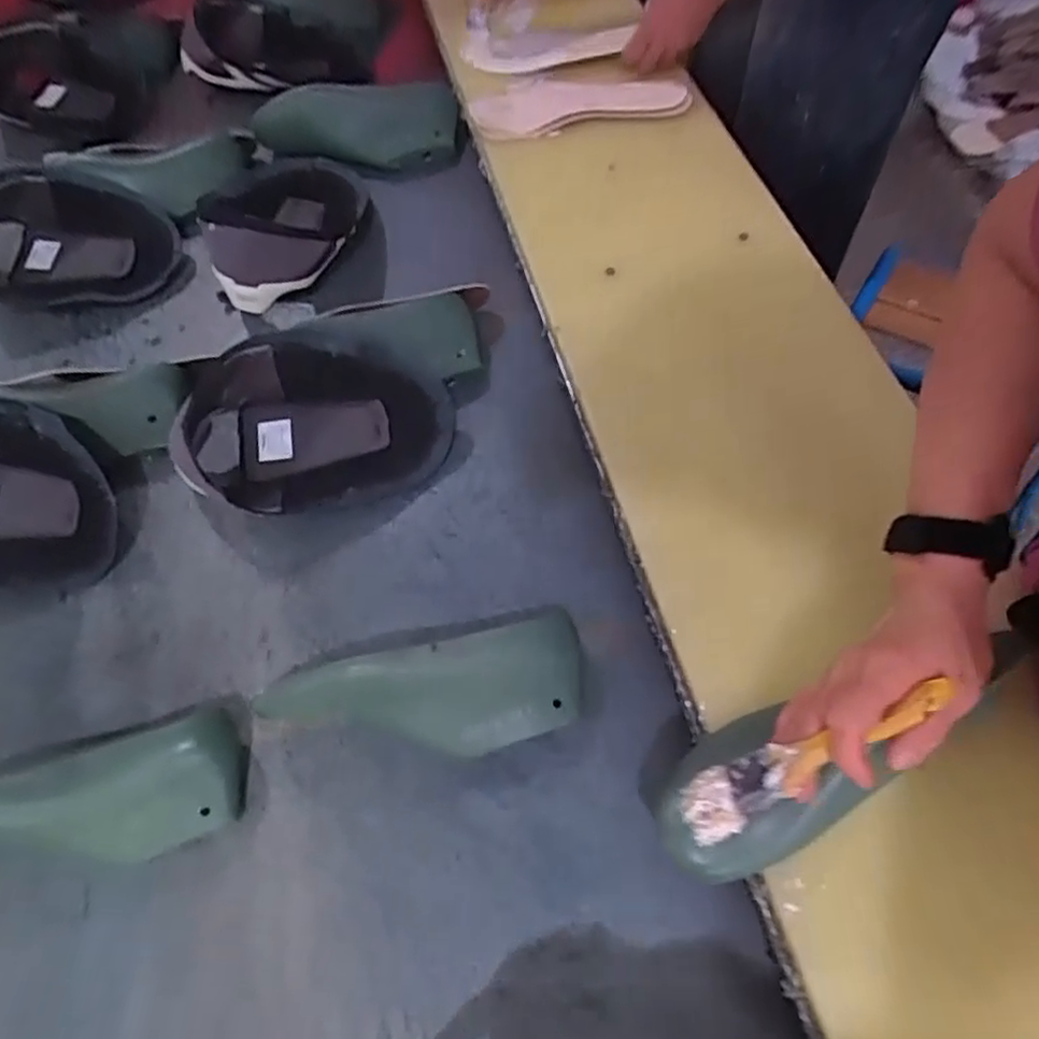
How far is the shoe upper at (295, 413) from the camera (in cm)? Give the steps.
Edge pixels: (172, 425), (456, 425)
True size: about 26.5 cm
Size in pixels = 456 - 172 = 284 px
Focal length: about 730 px
Depth = focal length * true size / size in pixels = 730 * 26.5 / 284 = 68.1 cm
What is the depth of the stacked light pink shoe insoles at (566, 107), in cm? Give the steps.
Edge pixels: (468, 117), (689, 84)
True size: about 26.7 cm
Size in pixels = sqrt((689 - 468)^2 + (117 - 84)^2) = 223 px
Depth = focal length * true size / size in pixels = 730 * 26.7 / 223 = 87.4 cm
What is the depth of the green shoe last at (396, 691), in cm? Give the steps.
Edge pixels: (255, 718), (582, 658)
True size: about 25.1 cm
Size in pixels = sqrt((582 - 255)^2 + (718 - 658)^2) = 332 px
Depth = focal length * true size / size in pixels = 730 * 25.1 / 332 = 55.2 cm
